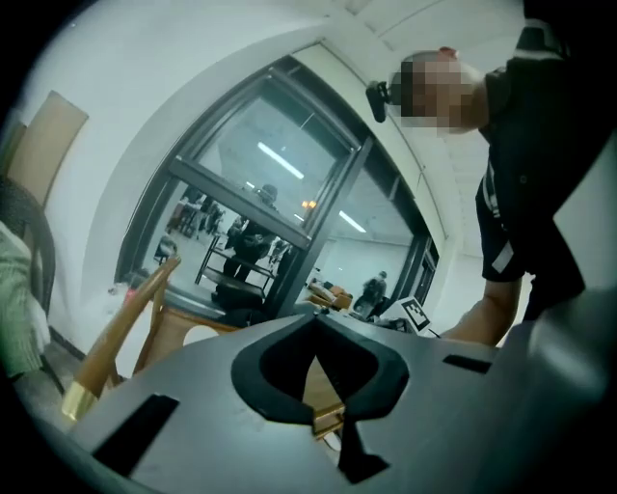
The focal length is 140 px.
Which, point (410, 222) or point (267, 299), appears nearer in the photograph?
point (267, 299)

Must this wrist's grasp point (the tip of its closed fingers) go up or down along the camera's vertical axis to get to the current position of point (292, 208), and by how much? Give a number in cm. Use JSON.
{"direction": "up", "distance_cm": 28.4}

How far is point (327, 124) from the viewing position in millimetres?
811

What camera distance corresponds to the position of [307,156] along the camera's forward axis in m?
0.93

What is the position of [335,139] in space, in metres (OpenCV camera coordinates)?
(0.165, -0.741, 0.885)

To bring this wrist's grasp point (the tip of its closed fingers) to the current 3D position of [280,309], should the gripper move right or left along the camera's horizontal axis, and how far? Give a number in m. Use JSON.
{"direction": "left", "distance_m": 0.193}

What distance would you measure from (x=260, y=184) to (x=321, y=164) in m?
0.48

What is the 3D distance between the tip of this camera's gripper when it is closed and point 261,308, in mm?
943

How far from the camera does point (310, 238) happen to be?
86.5 centimetres

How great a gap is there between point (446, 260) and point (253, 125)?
3172mm

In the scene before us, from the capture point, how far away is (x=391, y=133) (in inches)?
41.61

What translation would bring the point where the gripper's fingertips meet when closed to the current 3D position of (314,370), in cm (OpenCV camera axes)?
(0.2, 33.9, 26.0)

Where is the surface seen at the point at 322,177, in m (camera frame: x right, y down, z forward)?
(0.080, -0.494, 1.002)

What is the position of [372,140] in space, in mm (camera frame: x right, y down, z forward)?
(501, -857, 991)

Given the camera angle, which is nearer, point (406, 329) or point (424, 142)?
point (406, 329)

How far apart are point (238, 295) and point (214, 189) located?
0.70 meters

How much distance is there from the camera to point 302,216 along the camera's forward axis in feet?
3.13

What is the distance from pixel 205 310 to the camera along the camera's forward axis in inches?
27.88

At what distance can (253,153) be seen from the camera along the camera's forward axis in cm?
76.7

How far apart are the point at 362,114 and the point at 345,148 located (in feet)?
1.12

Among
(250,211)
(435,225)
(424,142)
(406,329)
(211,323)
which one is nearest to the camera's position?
(406,329)

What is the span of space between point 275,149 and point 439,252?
9.133 feet

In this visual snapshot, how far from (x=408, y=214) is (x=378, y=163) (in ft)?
3.05

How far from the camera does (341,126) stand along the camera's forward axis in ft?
2.76

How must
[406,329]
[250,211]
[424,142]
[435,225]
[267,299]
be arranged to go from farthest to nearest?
[435,225] → [424,142] → [267,299] → [250,211] → [406,329]

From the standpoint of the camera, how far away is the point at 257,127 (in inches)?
29.76

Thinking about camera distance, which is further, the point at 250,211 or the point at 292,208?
the point at 292,208
